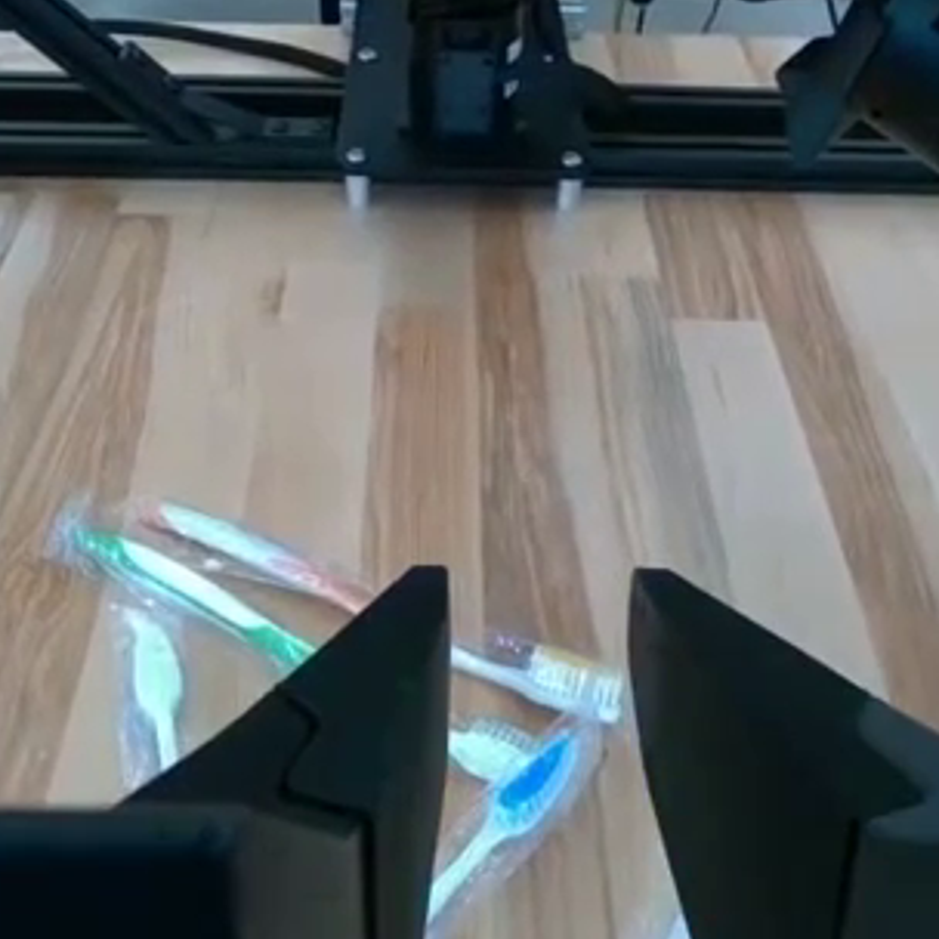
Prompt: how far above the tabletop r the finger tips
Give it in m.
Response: 0.199 meters.

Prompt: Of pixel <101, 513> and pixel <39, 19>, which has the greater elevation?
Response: Pixel <39, 19>.

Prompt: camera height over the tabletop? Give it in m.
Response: 0.292 meters.

